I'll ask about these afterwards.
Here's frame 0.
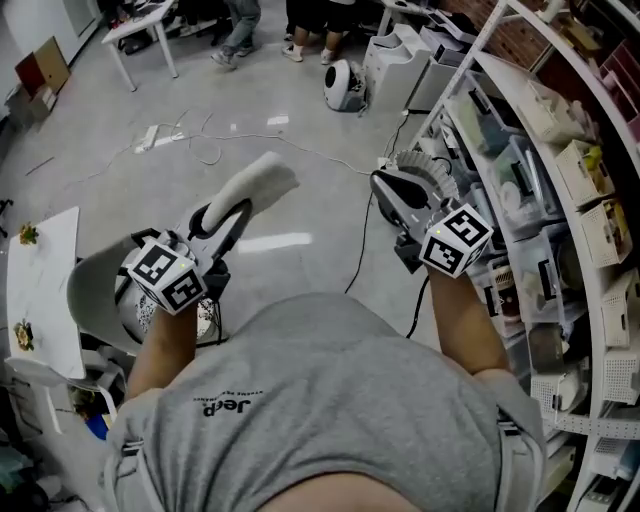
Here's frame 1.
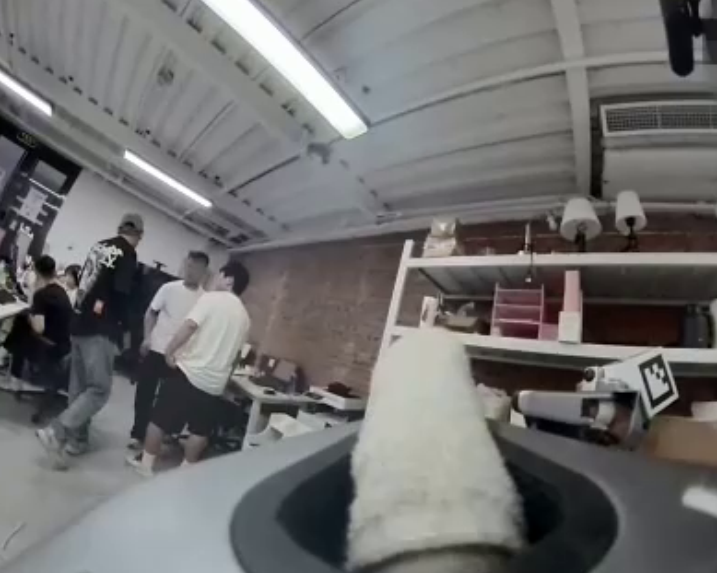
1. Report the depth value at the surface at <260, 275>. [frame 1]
4.15m
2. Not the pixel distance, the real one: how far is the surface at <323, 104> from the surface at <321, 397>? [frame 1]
1.95m
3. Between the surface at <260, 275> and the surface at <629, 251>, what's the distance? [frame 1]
4.22m
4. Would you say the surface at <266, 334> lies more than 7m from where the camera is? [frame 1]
no
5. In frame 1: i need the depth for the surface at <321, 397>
2.01m
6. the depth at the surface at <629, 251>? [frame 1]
0.95m
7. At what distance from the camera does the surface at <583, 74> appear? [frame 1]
0.88m
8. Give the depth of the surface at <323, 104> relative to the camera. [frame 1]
1.45m
